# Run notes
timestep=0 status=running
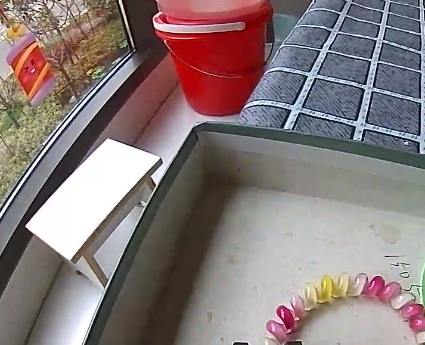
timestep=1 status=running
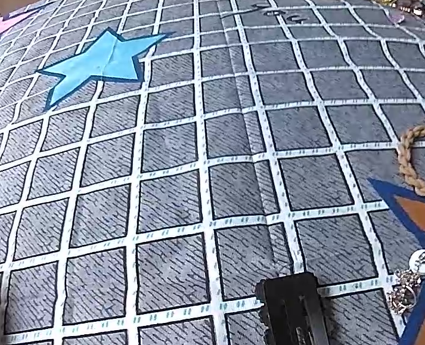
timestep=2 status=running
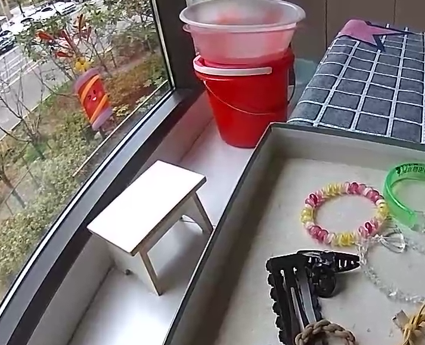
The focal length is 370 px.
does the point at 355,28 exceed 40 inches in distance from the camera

nope

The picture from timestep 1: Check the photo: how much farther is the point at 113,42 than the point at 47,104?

2.1 inches

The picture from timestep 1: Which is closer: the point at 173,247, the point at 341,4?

the point at 173,247

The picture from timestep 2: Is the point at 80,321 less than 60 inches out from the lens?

yep

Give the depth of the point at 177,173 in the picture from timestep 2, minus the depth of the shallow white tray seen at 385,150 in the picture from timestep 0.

32.1 inches

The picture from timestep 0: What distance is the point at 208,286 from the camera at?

5.6 inches

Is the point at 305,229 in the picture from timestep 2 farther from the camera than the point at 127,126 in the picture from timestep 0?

nope

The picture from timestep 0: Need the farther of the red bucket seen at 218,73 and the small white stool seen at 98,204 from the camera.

the red bucket

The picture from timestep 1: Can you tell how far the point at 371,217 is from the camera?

6.7 inches

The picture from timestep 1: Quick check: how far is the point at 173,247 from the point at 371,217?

3.9 inches

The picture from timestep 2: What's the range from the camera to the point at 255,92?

45.1 inches

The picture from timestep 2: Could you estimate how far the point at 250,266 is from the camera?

10.0 inches

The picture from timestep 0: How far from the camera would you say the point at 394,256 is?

5.4 inches

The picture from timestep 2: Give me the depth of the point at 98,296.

36.7 inches

